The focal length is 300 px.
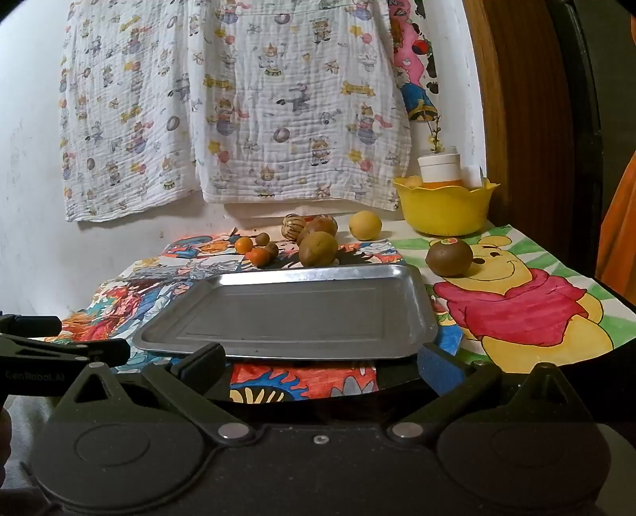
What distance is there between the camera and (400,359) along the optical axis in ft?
0.687

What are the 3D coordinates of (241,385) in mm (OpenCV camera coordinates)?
(-63, 87, 215)

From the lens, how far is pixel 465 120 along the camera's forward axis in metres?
0.570

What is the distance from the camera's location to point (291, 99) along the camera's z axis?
21.76 inches

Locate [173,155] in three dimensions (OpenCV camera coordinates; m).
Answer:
(-0.342, -0.273, 0.587)

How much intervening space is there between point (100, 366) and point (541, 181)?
0.699 m

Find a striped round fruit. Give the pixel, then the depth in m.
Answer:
[293,226], 0.583 m

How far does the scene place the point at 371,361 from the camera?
22.4cm

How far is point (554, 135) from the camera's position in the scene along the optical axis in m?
0.431

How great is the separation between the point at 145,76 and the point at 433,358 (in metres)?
0.838

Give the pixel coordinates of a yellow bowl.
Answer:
(443, 210)

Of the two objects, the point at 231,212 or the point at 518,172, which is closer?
the point at 518,172

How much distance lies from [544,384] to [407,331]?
18.7 cm

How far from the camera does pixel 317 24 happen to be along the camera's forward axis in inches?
18.82

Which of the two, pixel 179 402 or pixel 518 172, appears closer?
pixel 179 402

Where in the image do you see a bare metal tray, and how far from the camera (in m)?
(294,318), 0.312 m

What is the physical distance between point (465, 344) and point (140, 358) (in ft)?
1.021

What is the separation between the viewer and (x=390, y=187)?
24.26 inches

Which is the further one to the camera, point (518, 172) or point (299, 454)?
point (518, 172)

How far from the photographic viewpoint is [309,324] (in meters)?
0.297
